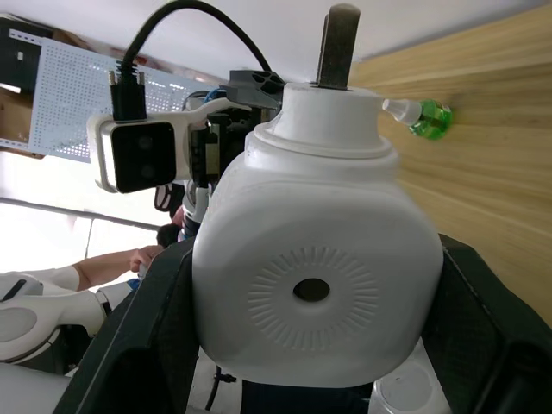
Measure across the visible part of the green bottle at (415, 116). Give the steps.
True size ≈ 3.7 cm
Edge pixels: (411, 131), (421, 101)
Apparent size = √((421 - 411)² + (131 - 101)²) = 32 px
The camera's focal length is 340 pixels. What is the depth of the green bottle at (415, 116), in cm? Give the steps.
Depth = focal length · true size / apparent size = 340 · 3.7 / 32 = 39.3 cm
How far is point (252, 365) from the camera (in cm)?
8.3
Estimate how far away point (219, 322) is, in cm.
7.8
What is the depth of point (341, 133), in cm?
7.2
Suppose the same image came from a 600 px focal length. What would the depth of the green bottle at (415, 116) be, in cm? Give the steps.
Depth = focal length · true size / apparent size = 600 · 3.7 / 32 = 69.4 cm
